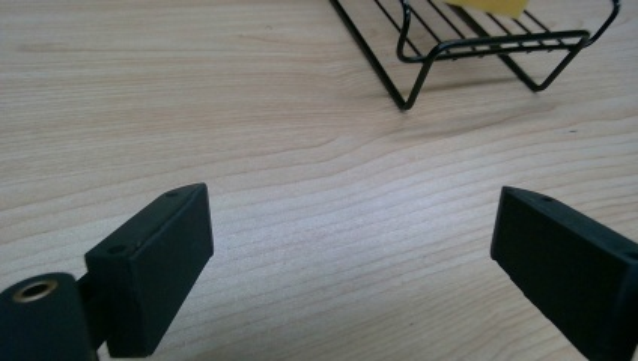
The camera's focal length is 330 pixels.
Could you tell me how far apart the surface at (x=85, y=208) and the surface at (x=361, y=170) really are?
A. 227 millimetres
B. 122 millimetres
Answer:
B. 122 millimetres
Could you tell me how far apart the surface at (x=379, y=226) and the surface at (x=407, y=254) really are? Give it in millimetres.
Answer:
17 millimetres
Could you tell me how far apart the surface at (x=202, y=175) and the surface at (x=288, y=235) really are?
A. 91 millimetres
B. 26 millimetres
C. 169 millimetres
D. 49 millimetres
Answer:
D. 49 millimetres
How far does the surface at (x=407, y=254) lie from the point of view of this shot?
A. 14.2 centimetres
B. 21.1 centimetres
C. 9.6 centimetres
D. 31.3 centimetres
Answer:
A. 14.2 centimetres
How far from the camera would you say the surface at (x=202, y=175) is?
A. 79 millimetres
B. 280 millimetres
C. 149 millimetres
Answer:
C. 149 millimetres
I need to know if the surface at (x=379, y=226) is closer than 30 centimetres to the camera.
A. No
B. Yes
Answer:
B. Yes
